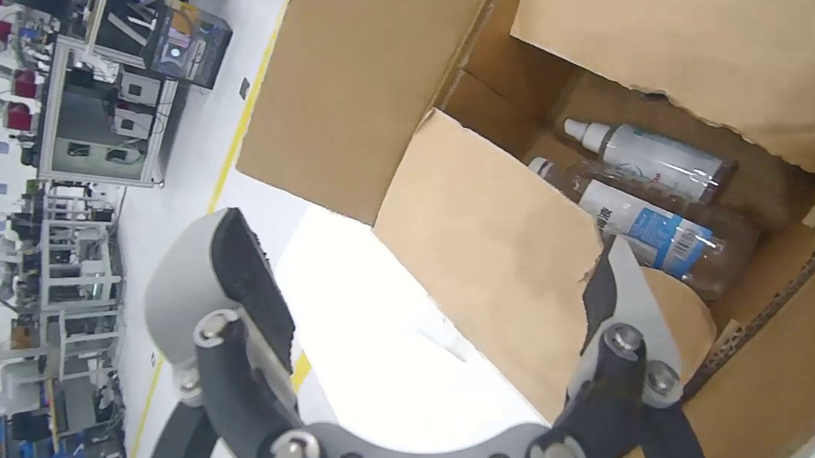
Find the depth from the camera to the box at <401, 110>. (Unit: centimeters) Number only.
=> 27.1
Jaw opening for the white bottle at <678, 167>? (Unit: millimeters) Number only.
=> 39
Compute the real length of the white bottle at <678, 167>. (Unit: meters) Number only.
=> 0.143
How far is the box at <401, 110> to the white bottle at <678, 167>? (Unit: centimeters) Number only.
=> 22.2
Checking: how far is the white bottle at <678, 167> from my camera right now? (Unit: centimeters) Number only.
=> 27.4
